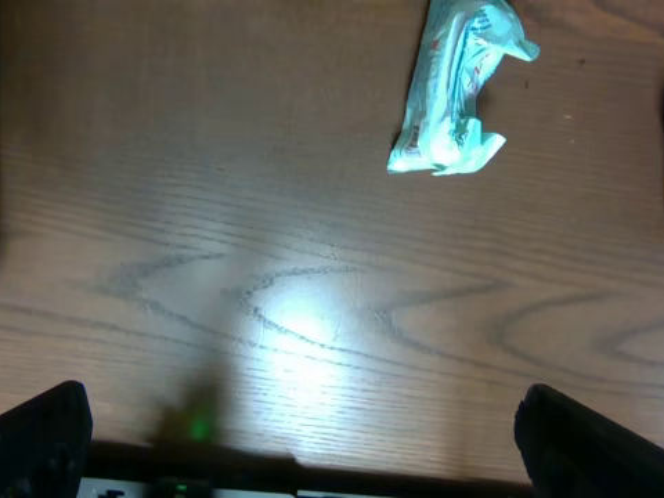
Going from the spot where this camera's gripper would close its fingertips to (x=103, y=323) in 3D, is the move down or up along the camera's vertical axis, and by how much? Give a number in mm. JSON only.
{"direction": "down", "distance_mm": 25}

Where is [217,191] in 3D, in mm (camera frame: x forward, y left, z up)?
(319, 83, 41)

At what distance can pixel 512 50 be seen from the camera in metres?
0.25

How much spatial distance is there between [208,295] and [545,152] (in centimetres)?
26.9

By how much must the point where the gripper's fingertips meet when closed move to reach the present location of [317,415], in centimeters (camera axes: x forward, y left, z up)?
(29.6, 0.6, -11.1)

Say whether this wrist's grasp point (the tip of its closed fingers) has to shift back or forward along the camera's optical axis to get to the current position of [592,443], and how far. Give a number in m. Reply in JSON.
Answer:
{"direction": "back", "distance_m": 0.020}

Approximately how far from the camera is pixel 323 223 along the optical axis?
1.091 feet

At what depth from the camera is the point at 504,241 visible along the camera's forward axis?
34.8 cm

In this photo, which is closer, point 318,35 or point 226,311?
point 318,35

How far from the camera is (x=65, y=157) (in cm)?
30.2

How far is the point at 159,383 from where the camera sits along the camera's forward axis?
0.37 metres

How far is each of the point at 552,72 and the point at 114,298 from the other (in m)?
0.36

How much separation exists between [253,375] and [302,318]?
67 mm

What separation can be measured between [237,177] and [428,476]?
32.4 centimetres

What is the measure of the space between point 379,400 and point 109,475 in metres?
0.24

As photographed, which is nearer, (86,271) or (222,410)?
(86,271)

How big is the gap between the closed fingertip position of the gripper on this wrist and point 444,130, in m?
0.21

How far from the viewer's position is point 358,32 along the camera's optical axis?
291 millimetres

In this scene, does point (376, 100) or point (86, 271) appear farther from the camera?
point (86, 271)

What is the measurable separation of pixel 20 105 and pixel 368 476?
415 millimetres

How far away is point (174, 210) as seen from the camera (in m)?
0.32

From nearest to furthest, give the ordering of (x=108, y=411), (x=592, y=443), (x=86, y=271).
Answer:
(x=592, y=443) < (x=86, y=271) < (x=108, y=411)

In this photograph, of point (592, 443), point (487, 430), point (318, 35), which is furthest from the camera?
point (487, 430)

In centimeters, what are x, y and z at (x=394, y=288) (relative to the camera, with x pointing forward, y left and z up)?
(35.4, -4.8, -3.1)

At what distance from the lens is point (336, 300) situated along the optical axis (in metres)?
0.35

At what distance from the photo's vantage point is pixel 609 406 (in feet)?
1.34

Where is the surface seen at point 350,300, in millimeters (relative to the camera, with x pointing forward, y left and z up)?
(355, -14, -41)
